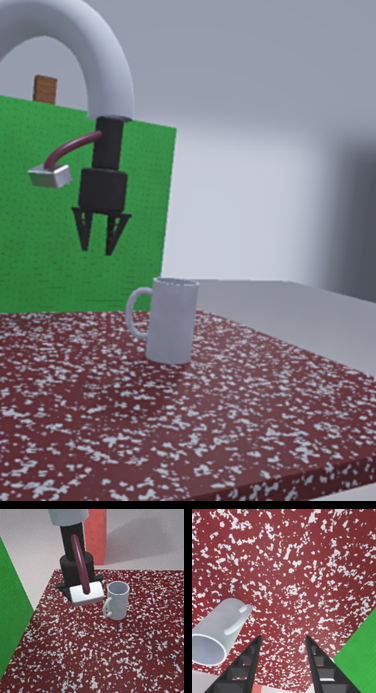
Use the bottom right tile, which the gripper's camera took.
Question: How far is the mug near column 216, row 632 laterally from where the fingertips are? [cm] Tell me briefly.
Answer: It comes to 9.7cm left.

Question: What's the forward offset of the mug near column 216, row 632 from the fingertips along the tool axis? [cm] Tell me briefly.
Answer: Roughly 3.6cm.

